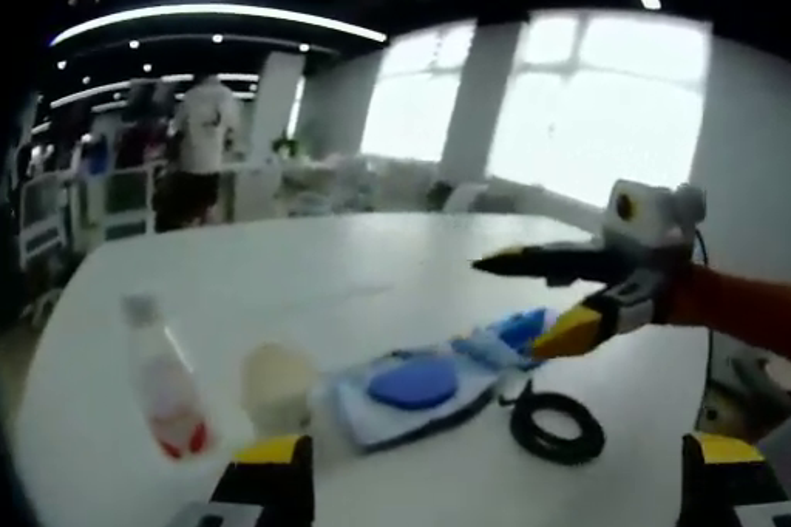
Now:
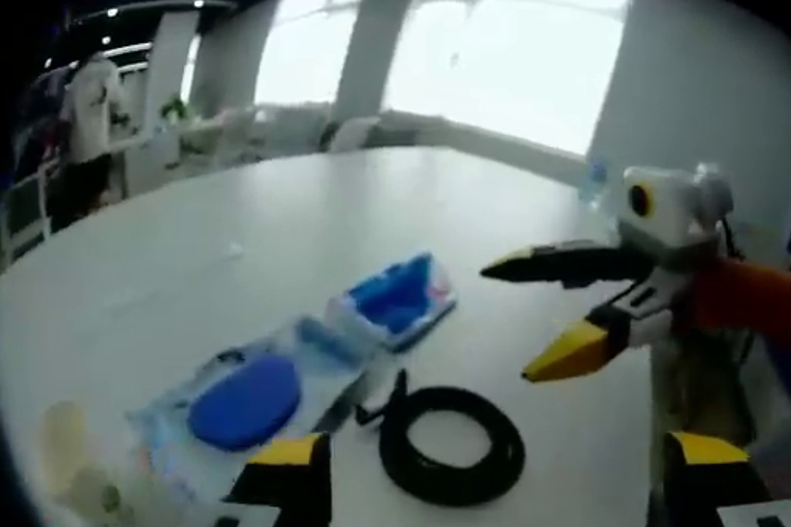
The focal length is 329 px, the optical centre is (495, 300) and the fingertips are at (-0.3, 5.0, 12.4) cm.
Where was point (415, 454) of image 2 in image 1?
[537, 426]
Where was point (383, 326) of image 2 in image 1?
[515, 350]
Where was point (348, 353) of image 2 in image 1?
[493, 362]
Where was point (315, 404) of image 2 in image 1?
[470, 390]
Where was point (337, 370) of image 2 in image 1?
[484, 372]
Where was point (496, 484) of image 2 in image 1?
[585, 452]
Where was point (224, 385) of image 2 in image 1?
[396, 370]
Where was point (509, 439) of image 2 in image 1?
[593, 430]
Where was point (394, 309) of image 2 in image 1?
[522, 341]
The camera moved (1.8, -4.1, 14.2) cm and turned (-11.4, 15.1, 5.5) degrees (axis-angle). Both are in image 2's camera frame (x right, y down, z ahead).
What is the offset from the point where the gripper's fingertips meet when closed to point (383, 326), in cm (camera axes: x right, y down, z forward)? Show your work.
Same point in image 1: (515, 350)
Lens distortion: too large to triangulate
Estimated depth ≈ 29.8 cm
Right of the camera ≈ -10.6 cm
Down from the camera ≈ 2.5 cm
From the fingertips = (right, down, depth) − fingertips = (-10.6, 2.5, 29.8) − (-0.3, 5.0, 12.4) = (-10.3, -2.5, 17.4) cm
Would the fingertips close on that exact spot? no
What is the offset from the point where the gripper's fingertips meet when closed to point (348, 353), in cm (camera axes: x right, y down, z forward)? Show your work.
Same point in image 1: (493, 362)
Lens distortion: too large to triangulate
Estimated depth ≈ 24.9 cm
Right of the camera ≈ -12.1 cm
Down from the camera ≈ 4.3 cm
From the fingertips = (right, down, depth) − fingertips = (-12.1, 4.3, 24.9) − (-0.3, 5.0, 12.4) = (-11.8, -0.7, 12.5) cm
Would the fingertips close on that exact spot? no
